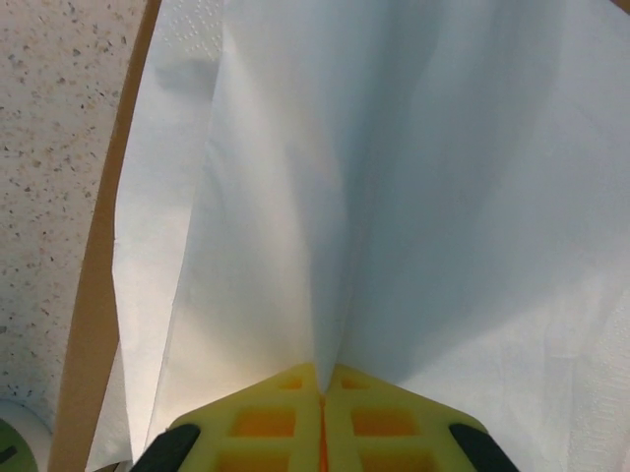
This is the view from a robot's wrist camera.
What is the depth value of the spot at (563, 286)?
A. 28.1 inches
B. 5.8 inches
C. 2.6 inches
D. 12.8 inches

B. 5.8 inches

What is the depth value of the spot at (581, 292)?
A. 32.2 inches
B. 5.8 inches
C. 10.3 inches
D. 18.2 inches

B. 5.8 inches

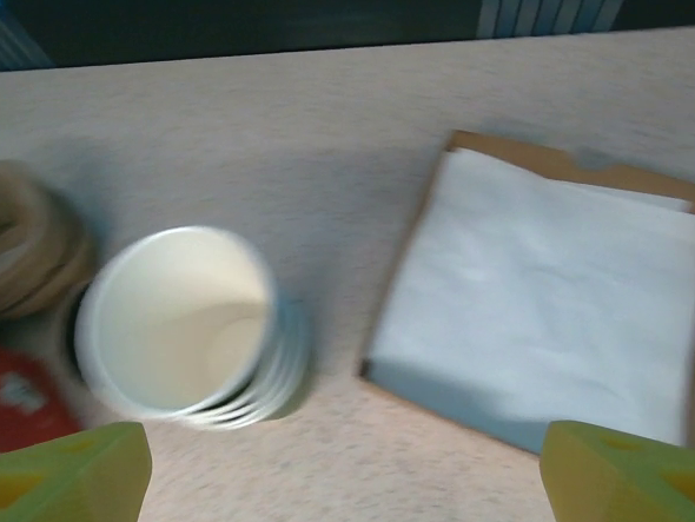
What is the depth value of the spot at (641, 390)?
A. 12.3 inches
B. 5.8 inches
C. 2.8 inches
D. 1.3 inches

A. 12.3 inches

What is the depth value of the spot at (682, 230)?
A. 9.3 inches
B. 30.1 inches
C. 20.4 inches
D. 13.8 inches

D. 13.8 inches

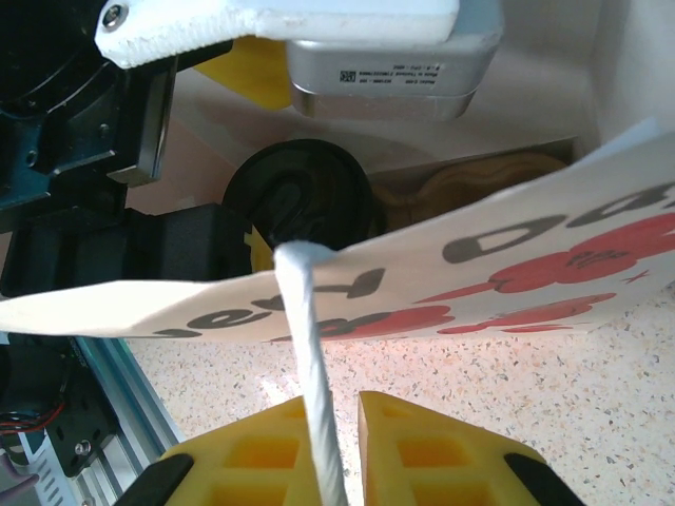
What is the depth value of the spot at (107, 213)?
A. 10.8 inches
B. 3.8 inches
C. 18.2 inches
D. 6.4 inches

B. 3.8 inches

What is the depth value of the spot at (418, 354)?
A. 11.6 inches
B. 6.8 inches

A. 11.6 inches

